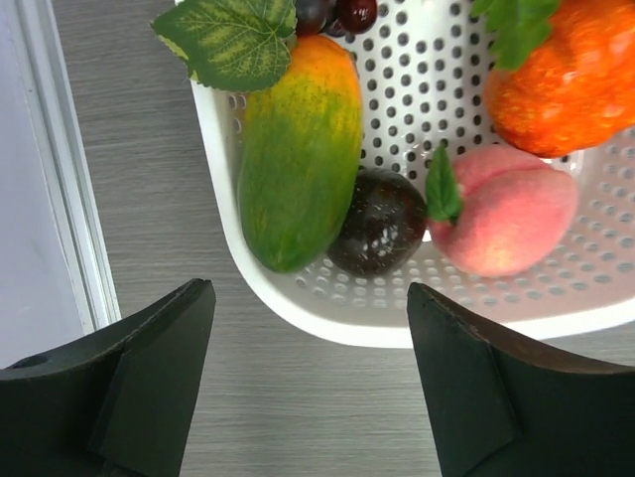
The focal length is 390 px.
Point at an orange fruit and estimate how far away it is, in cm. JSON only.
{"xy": [566, 69], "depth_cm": 17.3}
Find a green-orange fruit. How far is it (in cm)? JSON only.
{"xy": [298, 149], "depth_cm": 16.0}
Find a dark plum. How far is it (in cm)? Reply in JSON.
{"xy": [383, 225], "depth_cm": 21.1}
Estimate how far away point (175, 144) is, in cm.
27.3
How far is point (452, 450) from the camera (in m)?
0.100
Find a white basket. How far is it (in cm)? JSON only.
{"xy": [327, 324], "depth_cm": 20.0}
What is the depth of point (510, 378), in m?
0.072
